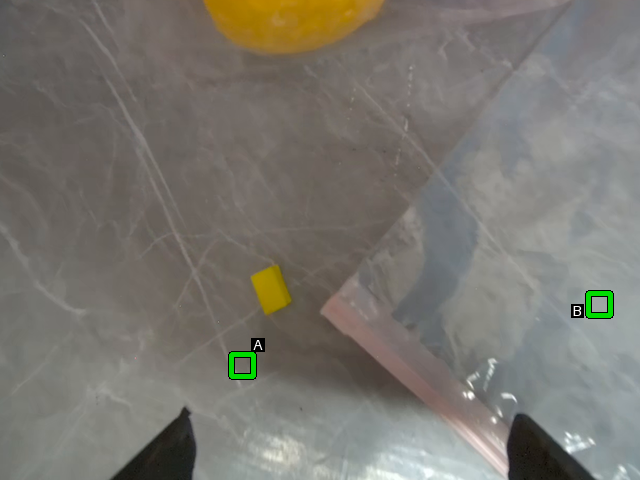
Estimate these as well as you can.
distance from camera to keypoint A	0.133 metres
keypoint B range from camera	0.108 metres
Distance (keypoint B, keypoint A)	0.125 metres
